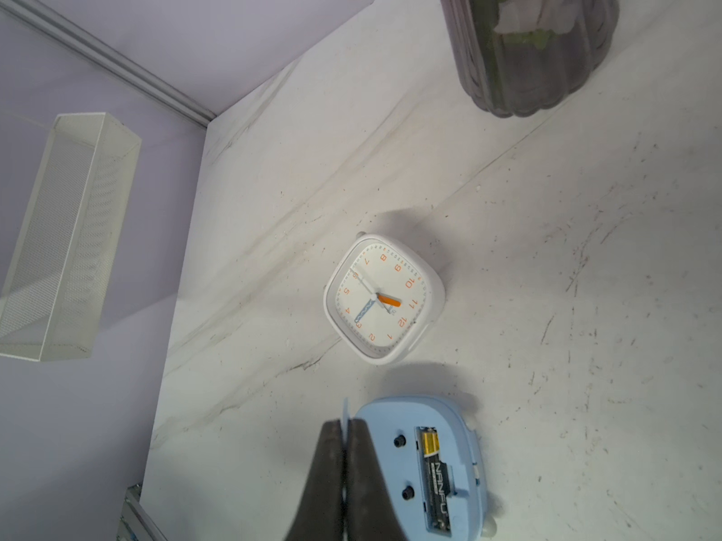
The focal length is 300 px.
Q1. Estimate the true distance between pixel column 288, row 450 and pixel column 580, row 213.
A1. About 341 mm

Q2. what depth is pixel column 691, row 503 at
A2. About 171 mm

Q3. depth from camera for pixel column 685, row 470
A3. About 174 mm

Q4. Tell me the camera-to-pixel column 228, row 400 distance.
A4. About 416 mm

